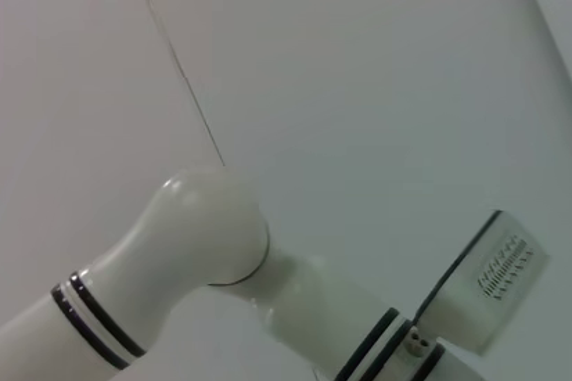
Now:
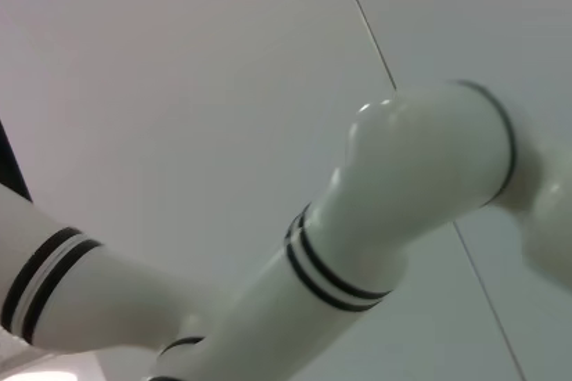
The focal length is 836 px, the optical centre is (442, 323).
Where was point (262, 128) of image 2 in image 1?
[34, 120]
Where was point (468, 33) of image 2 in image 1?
[266, 34]
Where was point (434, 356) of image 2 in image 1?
[227, 369]
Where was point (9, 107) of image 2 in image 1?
out of view
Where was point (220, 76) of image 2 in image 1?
out of view
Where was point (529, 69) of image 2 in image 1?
[329, 76]
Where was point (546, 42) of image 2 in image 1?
[346, 49]
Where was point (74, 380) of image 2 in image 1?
out of view
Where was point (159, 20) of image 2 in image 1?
out of view
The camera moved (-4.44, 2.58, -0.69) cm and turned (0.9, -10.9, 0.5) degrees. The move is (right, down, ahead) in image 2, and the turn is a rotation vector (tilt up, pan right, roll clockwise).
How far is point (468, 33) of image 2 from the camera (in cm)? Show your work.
In image 1: (266, 34)
Lens distortion: small
Without the rotation = (266, 34) rotated by (-0.9, 10.9, -0.5) degrees = (426, 56)
Disparity in x = 426 − 468 = -42 px
Pixels from centre = 426 − 442 = -16 px
Depth = (focal length × move right − pixels from centre × move ahead) ÷ disparity = (836 × (-4.44) − (-16) × (-0.69)) ÷ (-42) = (-3711.84 − 11.04) ÷ (-42) = -3722.88 ÷ (-42) = 88.6 cm
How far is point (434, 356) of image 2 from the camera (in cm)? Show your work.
In image 1: (227, 369)
Lens distortion: small
Without the rotation = (227, 369) rotated by (-0.9, 10.9, -0.5) degrees = (391, 382)
Disparity in x = 391 − 434 = -43 px
Pixels from centre = 391 − 442 = -51 px
Depth = (focal length × move right − pixels from centre × move ahead) ÷ disparity = (836 × (-4.44) − (-51) × (-0.69)) ÷ (-43) = (-3711.84 − 35.19) ÷ (-43) = -3747.03 ÷ (-43) = 87.1 cm
